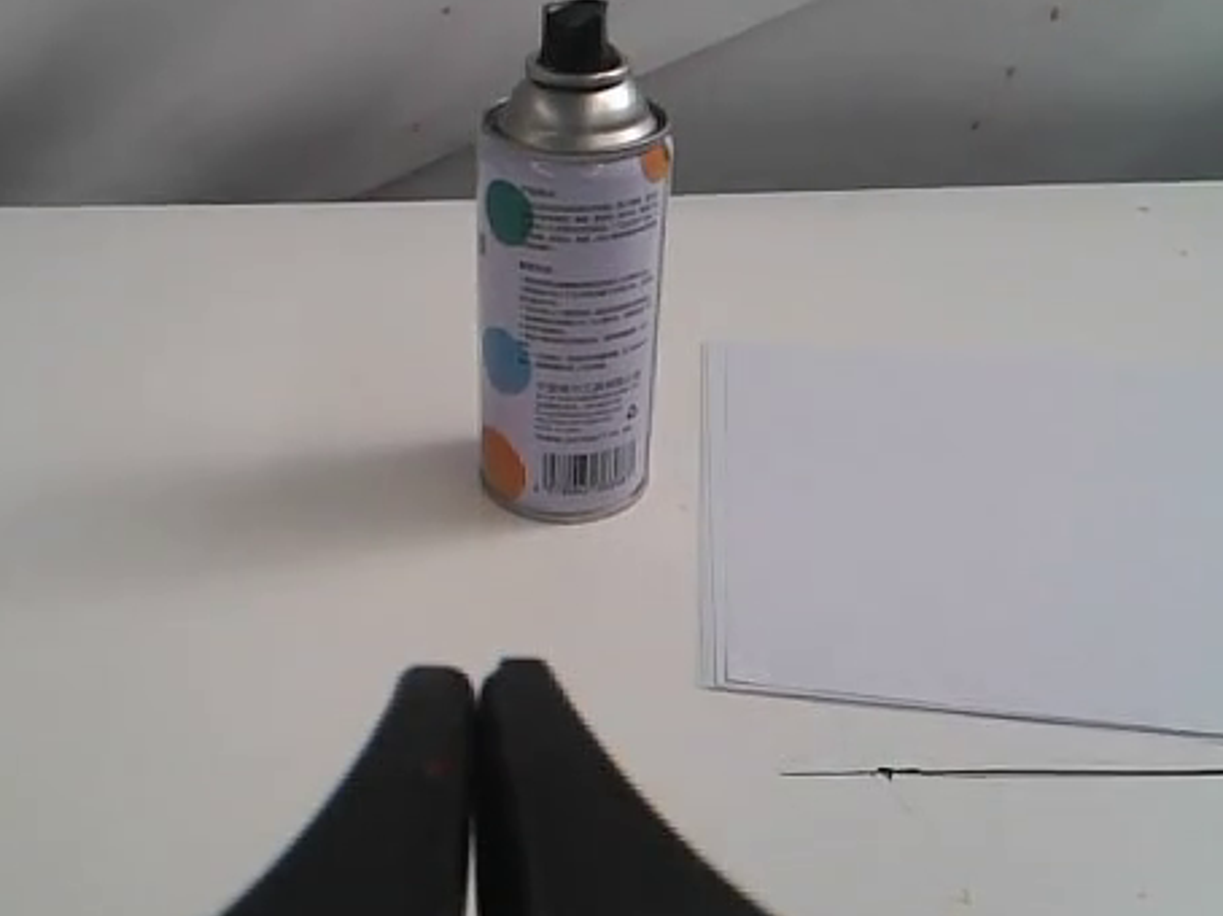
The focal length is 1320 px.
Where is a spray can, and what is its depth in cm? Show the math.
Position in the image: (575, 316)
Opposite edges: (478, 259), (664, 259)
Apparent size = 664 − 478 = 186 px
Actual size ≈ 5.8 cm
Distance = focal length × actual size ÷ apparent size = 1320 × 5.8 ÷ 186 = 41.2 cm
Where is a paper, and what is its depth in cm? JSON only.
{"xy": [1022, 542], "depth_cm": 44.2}
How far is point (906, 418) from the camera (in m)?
0.508
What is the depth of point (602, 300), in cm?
40.7
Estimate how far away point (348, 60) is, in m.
0.751
